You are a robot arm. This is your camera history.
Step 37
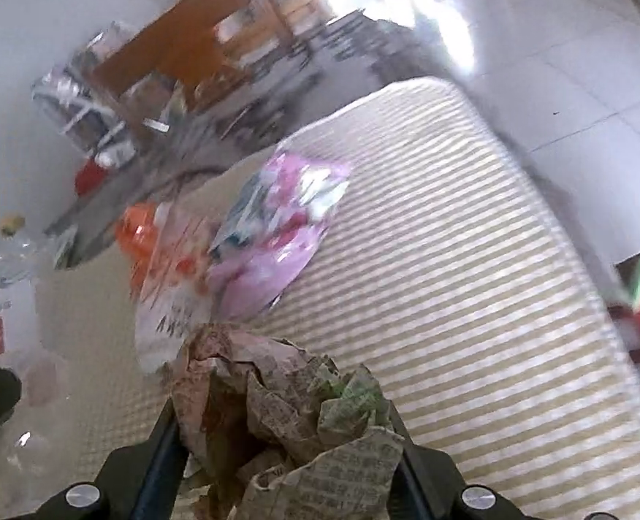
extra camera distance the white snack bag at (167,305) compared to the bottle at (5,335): 0.173 m
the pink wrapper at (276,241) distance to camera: 0.326 m
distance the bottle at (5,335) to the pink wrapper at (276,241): 0.198 m
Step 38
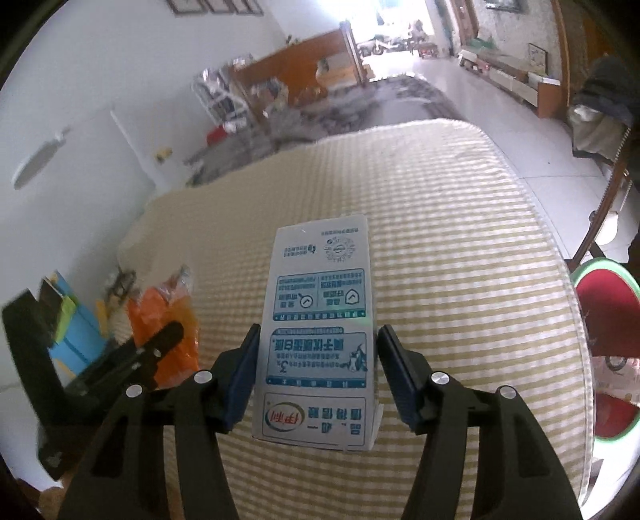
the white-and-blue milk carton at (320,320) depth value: 0.102 m
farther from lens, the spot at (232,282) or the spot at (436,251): the spot at (232,282)
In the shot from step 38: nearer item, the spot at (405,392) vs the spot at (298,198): the spot at (405,392)
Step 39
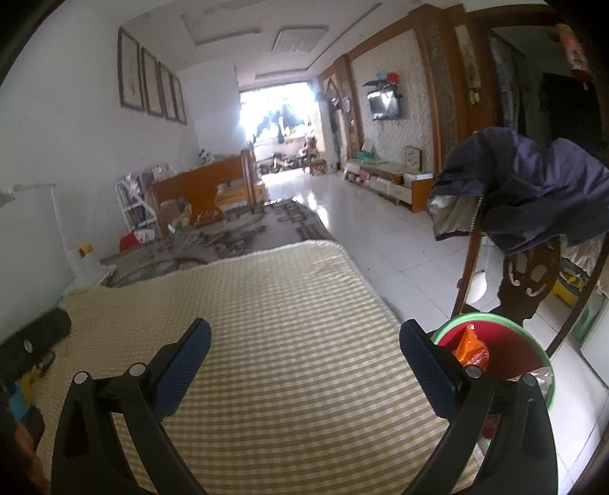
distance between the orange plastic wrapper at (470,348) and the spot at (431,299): 1.092 m
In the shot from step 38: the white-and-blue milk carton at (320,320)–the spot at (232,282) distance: 0.206 m
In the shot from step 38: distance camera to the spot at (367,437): 0.074 m
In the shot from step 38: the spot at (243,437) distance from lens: 0.171 m
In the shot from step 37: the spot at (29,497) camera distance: 0.341 m
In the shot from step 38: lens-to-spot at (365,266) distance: 0.109 m
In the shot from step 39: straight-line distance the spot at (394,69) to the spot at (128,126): 2.979 m
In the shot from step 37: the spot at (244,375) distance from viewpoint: 0.103 m
